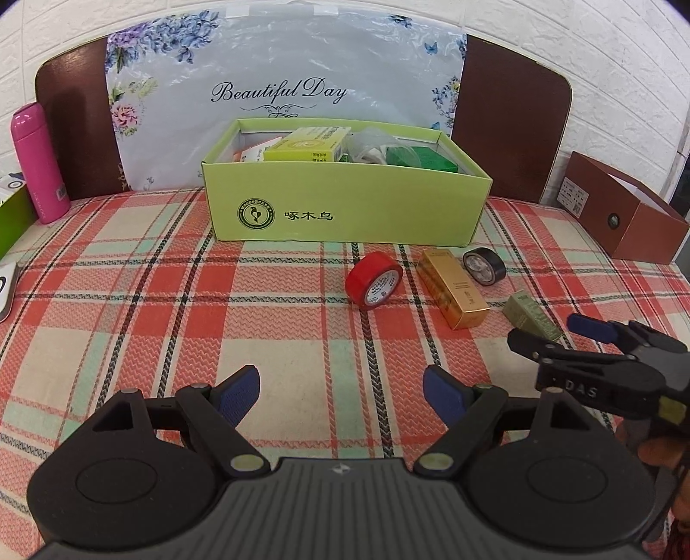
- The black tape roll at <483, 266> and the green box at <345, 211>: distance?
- 14.8 cm
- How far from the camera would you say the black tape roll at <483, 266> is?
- The camera is 29.9 cm from the black tape roll at <483, 266>.
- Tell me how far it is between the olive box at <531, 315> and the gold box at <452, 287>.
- Approximately 8.2 cm.
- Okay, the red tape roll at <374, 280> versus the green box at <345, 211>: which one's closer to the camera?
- Closer: the red tape roll
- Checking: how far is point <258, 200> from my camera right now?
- Around 28.3 cm.
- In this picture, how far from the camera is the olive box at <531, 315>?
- Depth: 25.2 cm.
